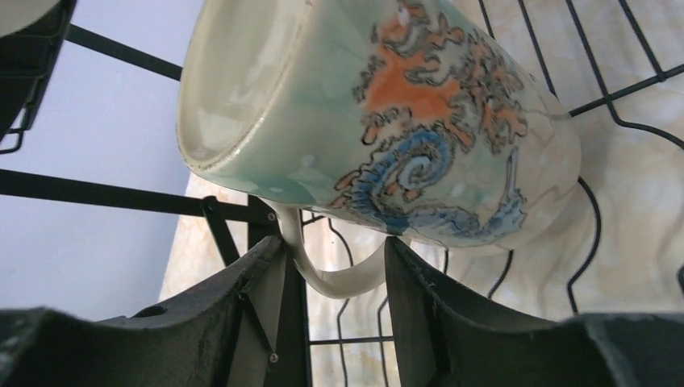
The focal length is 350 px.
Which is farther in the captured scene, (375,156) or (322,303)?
(322,303)

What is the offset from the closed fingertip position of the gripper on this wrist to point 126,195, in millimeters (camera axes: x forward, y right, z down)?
(40, -114, -21)

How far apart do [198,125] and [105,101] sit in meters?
0.52

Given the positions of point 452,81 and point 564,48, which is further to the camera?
point 564,48

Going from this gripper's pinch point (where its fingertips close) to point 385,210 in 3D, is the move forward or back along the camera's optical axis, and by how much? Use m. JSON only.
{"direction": "back", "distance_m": 0.038}

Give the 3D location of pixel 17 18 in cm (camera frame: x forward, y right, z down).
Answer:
(9.1, -8.5, -4.6)

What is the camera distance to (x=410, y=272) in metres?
0.10

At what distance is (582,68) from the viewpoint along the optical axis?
0.18m

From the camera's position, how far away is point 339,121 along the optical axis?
0.269ft

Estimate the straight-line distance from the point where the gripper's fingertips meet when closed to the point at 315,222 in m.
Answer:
0.16

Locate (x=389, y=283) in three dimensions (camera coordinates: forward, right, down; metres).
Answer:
(0.131, 0.018, 0.033)

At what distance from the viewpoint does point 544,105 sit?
133 mm

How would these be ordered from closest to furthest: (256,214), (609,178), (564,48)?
(609,178) → (564,48) → (256,214)

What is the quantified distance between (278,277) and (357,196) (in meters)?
0.05

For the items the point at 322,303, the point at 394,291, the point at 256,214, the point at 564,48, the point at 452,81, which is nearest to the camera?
the point at 452,81

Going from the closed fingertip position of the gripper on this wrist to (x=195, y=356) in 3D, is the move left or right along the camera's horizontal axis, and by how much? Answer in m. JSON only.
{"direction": "left", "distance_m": 0.020}

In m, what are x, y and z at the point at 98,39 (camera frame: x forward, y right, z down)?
(0.208, -0.147, -0.095)

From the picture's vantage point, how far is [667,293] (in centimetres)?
14.2

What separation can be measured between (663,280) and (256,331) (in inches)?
6.44

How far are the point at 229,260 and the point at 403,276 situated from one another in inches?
5.80

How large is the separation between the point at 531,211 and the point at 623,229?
0.05m

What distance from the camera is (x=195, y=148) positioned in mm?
96

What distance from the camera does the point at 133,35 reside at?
0.51 meters

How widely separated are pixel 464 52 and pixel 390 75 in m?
0.03

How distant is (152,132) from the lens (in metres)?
0.55

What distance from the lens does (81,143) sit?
1.630ft

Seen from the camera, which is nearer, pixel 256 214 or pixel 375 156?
pixel 375 156
